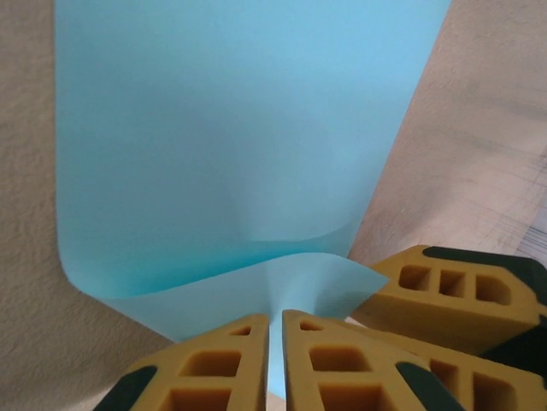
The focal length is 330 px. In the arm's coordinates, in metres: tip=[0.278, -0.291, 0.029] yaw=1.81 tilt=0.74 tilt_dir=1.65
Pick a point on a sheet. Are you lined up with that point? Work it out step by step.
Sheet: at (223, 128)
Where the gripper would land if lowered vertically: (244, 298)
Offset right in the image: about -0.003 m
Offset up in the image: about 0.054 m
Image right, in the arm's axes = (cos(yaw), sin(yaw)) = (cos(1.81), sin(1.81)) = (-0.237, 0.972)
Image up, in the arm's axes = (-sin(yaw), cos(yaw)) = (-0.972, -0.237)
Move = offset right * image right + offset up * image up = -0.003 * (-0.237, 0.972) + 0.054 * (-0.972, -0.237) = (-0.052, -0.016) m
Goal = tip + move = (0.278, -0.291) + (-0.052, -0.016) = (0.226, -0.307) m
Length of the move = sqrt((-0.052)^2 + (-0.016)^2) = 0.054 m
Lined up (within 0.02 m)? 0.054 >= 0.02, so no
